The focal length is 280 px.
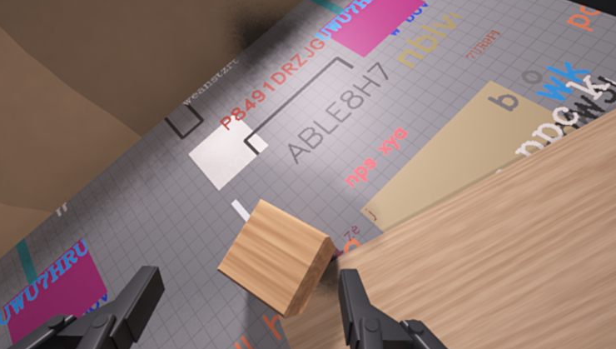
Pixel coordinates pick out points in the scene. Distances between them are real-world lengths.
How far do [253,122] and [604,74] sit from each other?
24.8 cm

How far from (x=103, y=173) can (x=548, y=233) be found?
12.98 inches

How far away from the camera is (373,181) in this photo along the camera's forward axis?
19.3 centimetres

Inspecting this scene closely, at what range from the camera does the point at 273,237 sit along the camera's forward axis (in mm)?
142

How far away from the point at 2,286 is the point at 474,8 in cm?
44.9

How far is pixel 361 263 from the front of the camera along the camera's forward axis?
17.1 centimetres

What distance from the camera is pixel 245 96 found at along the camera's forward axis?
0.803 feet

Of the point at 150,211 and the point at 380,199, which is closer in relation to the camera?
the point at 380,199

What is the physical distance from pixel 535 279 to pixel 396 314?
0.076 m

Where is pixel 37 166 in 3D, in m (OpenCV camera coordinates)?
(-0.223, -0.007, 0.217)

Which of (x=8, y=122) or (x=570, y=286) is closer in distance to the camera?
(x=570, y=286)

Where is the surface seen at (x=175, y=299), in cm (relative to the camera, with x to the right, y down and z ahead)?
(-9.2, 8.6, 18.5)

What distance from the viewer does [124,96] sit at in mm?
232

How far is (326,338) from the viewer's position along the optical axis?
15.8 centimetres

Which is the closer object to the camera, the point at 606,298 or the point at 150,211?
the point at 606,298

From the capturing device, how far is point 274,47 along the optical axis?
10.30 inches

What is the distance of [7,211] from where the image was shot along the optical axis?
221mm
